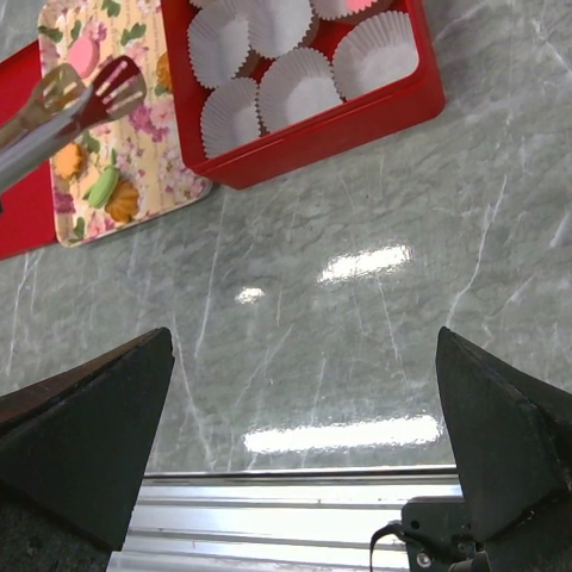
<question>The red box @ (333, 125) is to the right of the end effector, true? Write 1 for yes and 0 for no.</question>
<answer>1</answer>
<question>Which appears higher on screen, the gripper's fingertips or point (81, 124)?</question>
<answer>In the image, point (81, 124) appears higher than the gripper's fingertips.</answer>
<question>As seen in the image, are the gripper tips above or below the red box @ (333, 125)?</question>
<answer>In the image, the gripper tips are below the red box @ (333, 125).</answer>
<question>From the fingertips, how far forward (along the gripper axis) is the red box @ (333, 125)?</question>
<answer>Looks like 0.219 m.</answer>
